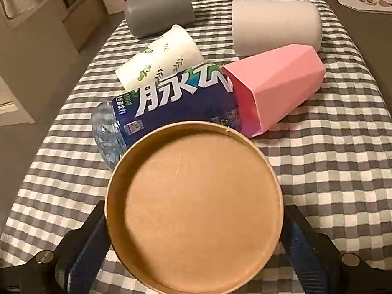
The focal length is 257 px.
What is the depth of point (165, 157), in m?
0.110
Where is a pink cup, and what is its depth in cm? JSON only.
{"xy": [274, 82], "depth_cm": 18.7}
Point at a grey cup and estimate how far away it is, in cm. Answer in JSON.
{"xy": [156, 11], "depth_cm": 34.6}
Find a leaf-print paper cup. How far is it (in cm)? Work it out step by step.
Pixel: (160, 57)
Endpoints: (118, 79), (194, 41)
Size in the image = √((194 - 118)² + (79 - 41)²) = 85 px
Real size ≈ 8.1 cm
Distance from the camera = focal length · real size / size in the image = 257 · 8.1 / 85 = 24.5 cm
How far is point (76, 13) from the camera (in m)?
1.482
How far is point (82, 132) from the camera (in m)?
0.272
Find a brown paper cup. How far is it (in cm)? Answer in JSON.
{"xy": [194, 211], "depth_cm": 10.2}
